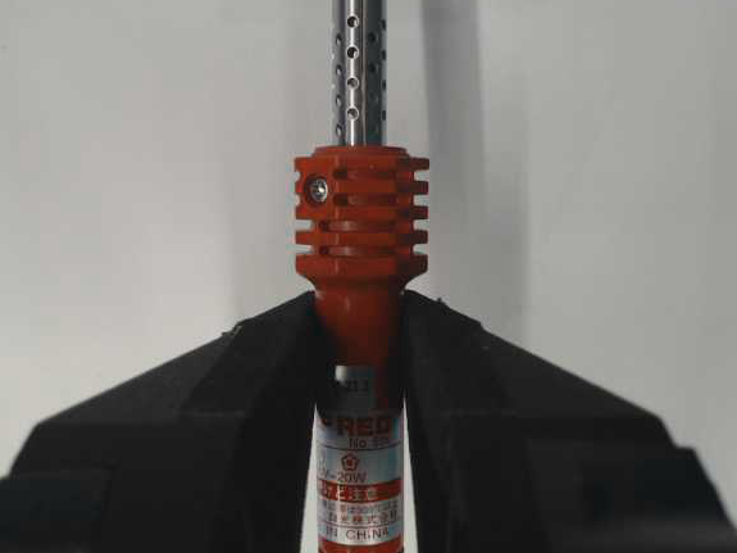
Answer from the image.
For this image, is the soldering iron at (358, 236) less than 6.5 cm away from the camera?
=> no
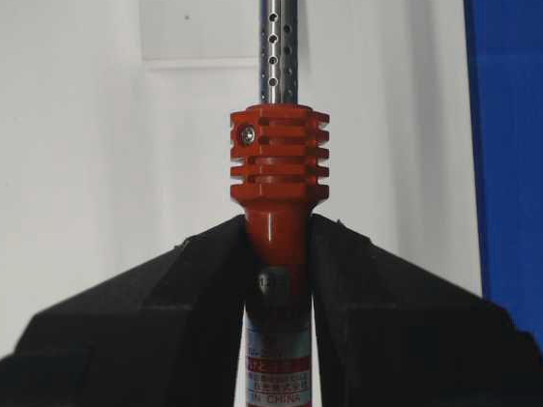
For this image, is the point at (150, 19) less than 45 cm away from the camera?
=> yes
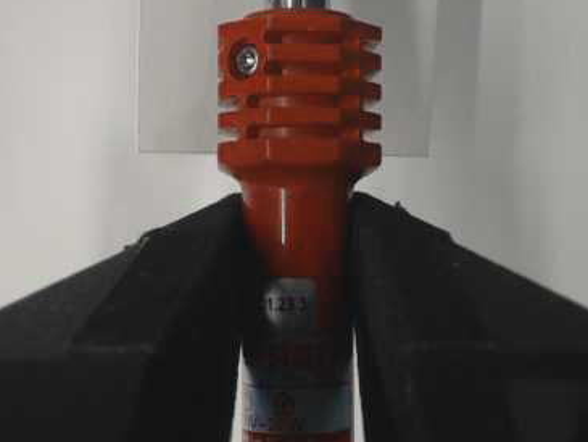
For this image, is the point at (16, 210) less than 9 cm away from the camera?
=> no
